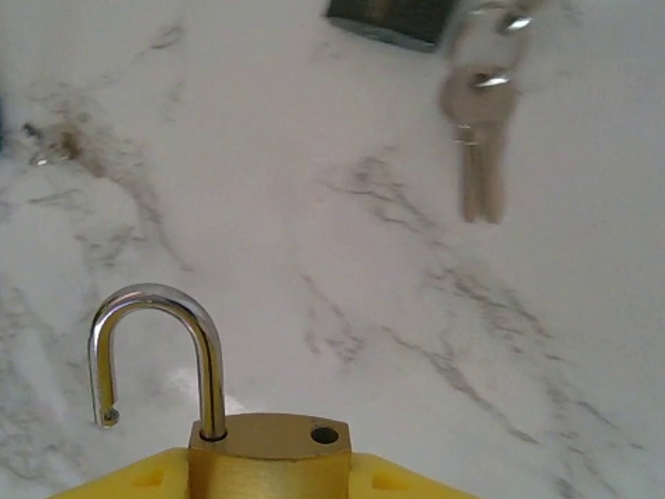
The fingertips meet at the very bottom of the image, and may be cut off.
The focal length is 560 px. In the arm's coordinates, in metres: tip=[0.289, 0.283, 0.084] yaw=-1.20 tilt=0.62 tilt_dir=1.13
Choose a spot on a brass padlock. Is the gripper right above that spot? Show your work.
Brass padlock: at (267, 491)
Going straight down, the gripper lands at: (267, 482)
Error right in the image ≈ 0.006 m
Error up in the image ≈ 0.004 m
Image right, in the arm's axes = (cos(yaw), sin(yaw)) = (cos(-1.20), sin(-1.20)) = (0.362, -0.932)
Image up, in the arm's axes = (-sin(yaw), cos(yaw)) = (0.932, 0.362)
Move = error right · image right + error up · image up = 0.006 · (0.362, -0.932) + 0.004 · (0.932, 0.362) = (0.006, -0.004) m
Target = tip + move = (0.289, 0.283) + (0.006, -0.004) = (0.295, 0.279) m
Distance to move = √(0.006² + (-0.004)²) = 0.007 m
Lined up (within 0.02 m)? 0.007 < 0.02, so yes
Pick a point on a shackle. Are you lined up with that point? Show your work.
Shackle: at (160, 302)
Going straight down, the gripper lands at: (267, 482)
Error right in the image ≈ -0.009 m
Error up in the image ≈ 0.031 m
Image right, in the arm's axes = (cos(yaw), sin(yaw)) = (cos(-1.20), sin(-1.20)) = (0.362, -0.932)
Image up, in the arm's axes = (-sin(yaw), cos(yaw)) = (0.932, 0.362)
Move = error right · image right + error up · image up = -0.009 · (0.362, -0.932) + 0.031 · (0.932, 0.362) = (0.026, 0.020) m
Target = tip + move = (0.289, 0.283) + (0.026, 0.020) = (0.315, 0.303) m
Distance to move = √(0.026² + 0.020²) = 0.033 m
Lined up (within 0.02 m)? 0.033 ≥ 0.02, so no
